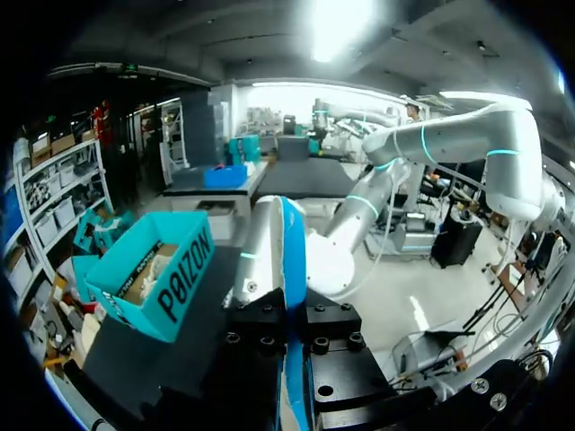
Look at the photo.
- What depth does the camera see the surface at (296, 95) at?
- It's roughly 16.9 ft from the lens.
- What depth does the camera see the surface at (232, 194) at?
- It's roughly 4.2 ft from the lens.
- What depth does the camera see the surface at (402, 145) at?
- It's roughly 1.2 ft from the lens.
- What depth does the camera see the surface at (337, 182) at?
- It's roughly 4.6 ft from the lens.
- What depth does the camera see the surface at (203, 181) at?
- It's roughly 4.4 ft from the lens.
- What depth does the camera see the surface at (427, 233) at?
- It's roughly 5.3 ft from the lens.
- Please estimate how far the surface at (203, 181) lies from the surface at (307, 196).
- Roughly 2.8 ft.
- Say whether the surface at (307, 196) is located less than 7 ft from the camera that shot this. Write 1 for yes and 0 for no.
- 1
